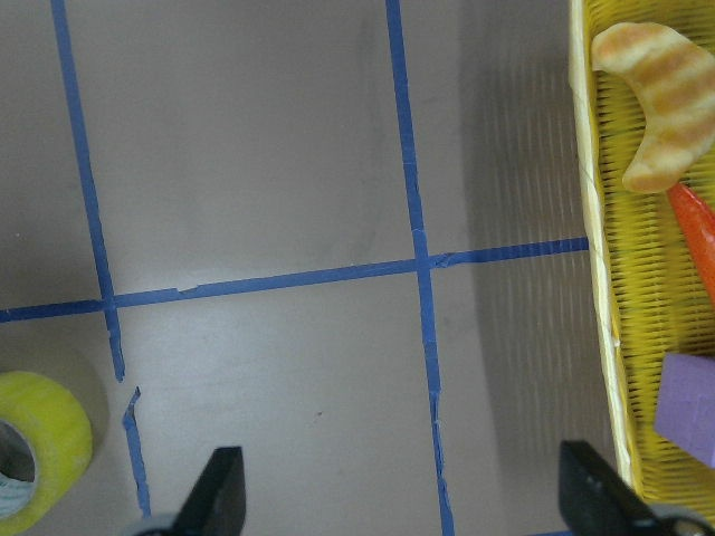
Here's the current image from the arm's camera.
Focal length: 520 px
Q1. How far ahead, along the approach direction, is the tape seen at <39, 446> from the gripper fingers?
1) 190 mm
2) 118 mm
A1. 1

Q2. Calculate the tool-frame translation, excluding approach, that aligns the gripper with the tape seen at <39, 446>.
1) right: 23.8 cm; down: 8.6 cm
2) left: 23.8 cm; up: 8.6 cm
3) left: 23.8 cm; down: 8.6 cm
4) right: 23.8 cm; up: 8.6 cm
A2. 3

